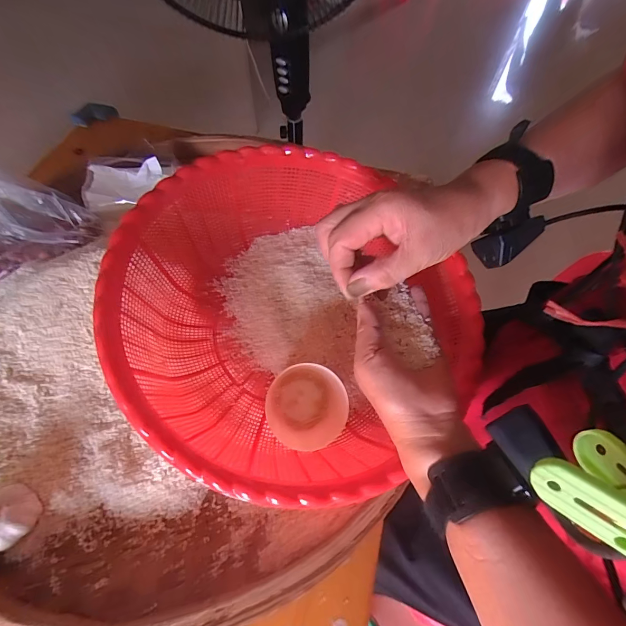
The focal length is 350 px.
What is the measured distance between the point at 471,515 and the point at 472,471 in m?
0.028

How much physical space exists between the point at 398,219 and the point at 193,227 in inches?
10.02

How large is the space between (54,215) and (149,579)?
446mm

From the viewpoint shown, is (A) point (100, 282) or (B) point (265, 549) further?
(B) point (265, 549)

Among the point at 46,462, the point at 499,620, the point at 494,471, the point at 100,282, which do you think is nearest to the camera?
the point at 499,620

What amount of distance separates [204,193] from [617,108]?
1.279 feet

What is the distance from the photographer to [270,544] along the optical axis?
0.342 m

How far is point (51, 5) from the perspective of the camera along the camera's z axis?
2.624ft

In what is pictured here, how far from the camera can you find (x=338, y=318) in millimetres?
418

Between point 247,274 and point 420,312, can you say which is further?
point 247,274

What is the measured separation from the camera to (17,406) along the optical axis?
0.381 metres

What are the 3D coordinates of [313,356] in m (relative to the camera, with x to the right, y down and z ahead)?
(0.000, 0.050, 0.400)

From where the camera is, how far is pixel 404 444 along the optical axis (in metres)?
0.261

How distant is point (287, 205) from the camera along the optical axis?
454 millimetres

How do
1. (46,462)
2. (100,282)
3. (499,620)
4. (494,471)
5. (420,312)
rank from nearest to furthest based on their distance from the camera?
(499,620)
(494,471)
(100,282)
(420,312)
(46,462)

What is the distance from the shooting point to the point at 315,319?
1.365 feet

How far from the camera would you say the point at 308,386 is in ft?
1.298

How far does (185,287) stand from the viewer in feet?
1.372

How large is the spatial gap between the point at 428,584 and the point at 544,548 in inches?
8.75

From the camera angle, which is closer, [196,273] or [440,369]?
[440,369]

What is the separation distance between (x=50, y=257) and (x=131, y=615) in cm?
40.0

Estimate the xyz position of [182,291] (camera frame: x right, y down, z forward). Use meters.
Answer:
(-0.154, -0.026, 0.414)

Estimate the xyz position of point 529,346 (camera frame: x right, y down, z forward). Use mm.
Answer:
(212, 33, 343)
